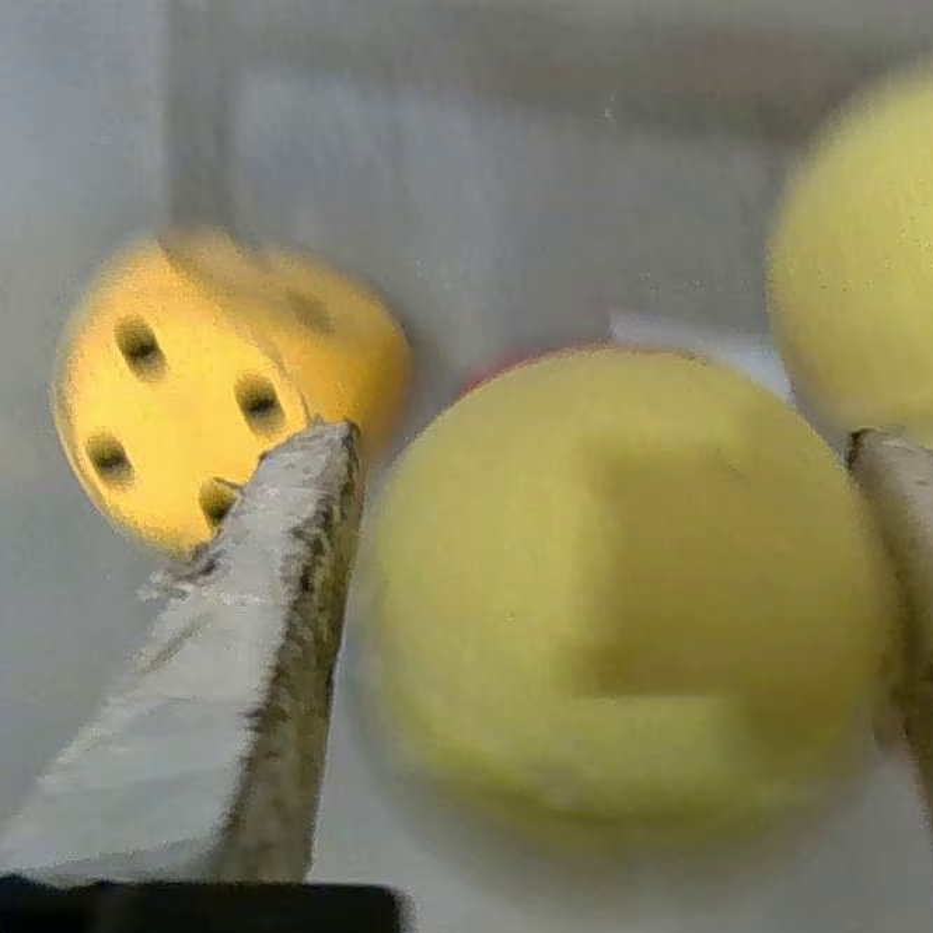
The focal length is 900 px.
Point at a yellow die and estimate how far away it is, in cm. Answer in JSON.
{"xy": [237, 345], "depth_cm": 14.8}
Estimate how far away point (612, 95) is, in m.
0.174
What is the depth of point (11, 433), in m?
0.218
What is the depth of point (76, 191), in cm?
19.6
